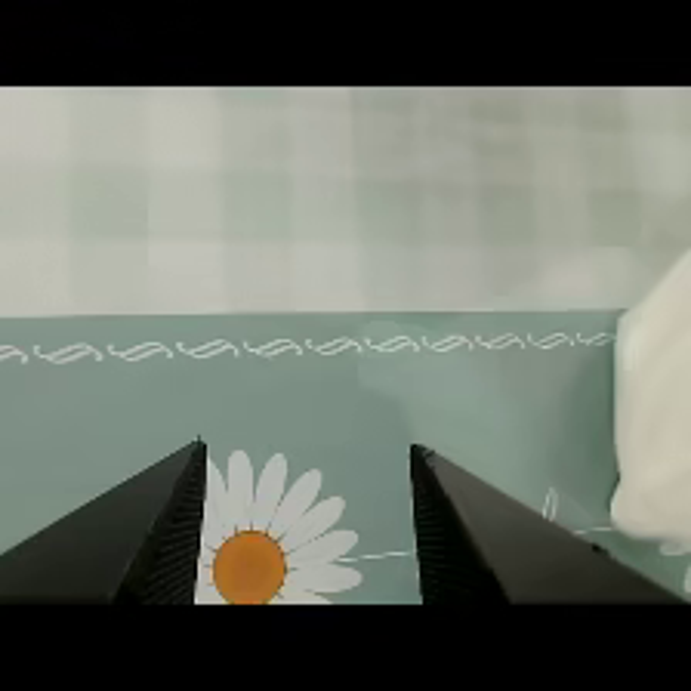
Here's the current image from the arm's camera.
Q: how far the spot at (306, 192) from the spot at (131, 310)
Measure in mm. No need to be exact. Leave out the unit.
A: 116
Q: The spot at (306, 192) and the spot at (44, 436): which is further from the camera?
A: spot at (306, 192)
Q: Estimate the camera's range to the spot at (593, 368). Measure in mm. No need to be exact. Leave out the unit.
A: 452
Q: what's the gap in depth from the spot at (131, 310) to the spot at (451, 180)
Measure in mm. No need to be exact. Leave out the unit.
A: 63
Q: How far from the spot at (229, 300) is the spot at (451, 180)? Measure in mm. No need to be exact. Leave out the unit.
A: 154
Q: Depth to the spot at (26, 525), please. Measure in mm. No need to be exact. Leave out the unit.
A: 348
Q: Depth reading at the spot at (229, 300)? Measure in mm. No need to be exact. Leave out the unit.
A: 390
